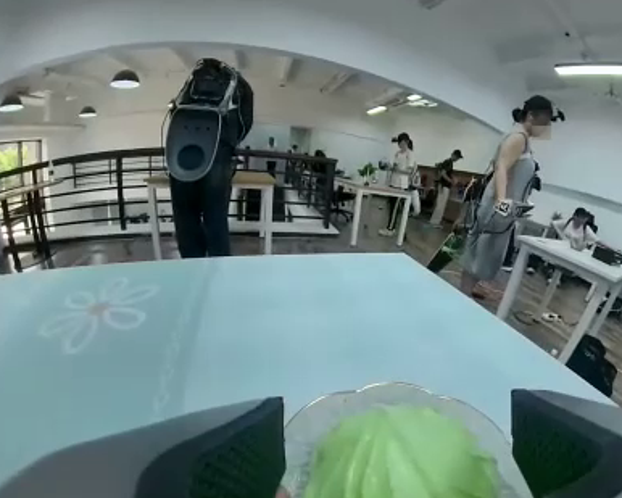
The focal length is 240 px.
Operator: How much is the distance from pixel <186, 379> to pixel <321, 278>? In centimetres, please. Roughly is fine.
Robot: 25 centimetres
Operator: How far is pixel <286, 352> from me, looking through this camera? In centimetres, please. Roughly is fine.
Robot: 25 centimetres
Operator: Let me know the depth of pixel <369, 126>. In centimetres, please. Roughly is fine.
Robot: 547 centimetres
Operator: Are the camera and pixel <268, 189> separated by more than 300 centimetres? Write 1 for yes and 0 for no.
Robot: 0
